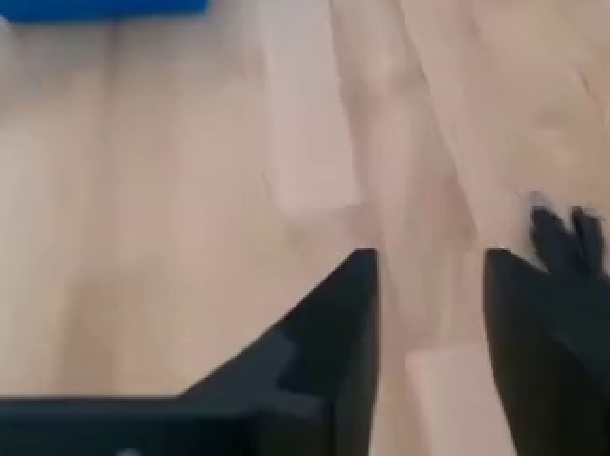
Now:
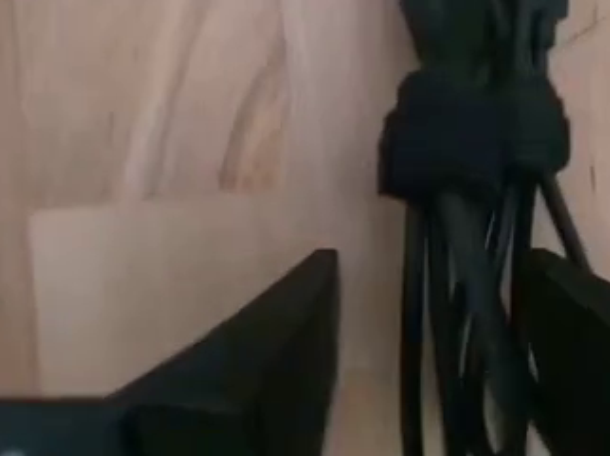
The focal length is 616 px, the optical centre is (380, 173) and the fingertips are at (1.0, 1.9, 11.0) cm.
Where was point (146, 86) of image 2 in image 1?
[443, 300]
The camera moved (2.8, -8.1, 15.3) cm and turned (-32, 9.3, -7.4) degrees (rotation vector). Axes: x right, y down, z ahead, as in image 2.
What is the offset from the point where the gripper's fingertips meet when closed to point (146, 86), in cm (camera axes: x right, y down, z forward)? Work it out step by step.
Same point in image 1: (443, 300)
Lens distortion: small
Corrected for the turn = (443, 300) rotated by (32, -9.3, 7.4) degrees = (347, -54)
Parallax in x = 347 - 146 = 201 px
Pixels from centre = 347 - 380 = -33 px
Depth = (focal length * move right - pixels from centre * move ahead) / parallax = (616 * 2.8 - (-33) * 15.3) / 201 = (1724.8 - (-504.9)) / 201 = 2229.7 / 201 = 11.1 cm
Right of the camera = (x - centre x) * depth / focal length = (146 - 380) * 11.1 / 616 = -4.2 cm
Down from the camera = (y - centre y) * depth / focal length = (86 - 173) * 11.1 / 616 = -1.6 cm
From the fingertips = (right, down, depth) - fingertips = (-4.2, -1.6, 11.1) - (1.0, 1.9, 11.0) = (-5.2, -3.5, 0.1) cm
Is that point where the fingertips would close? no
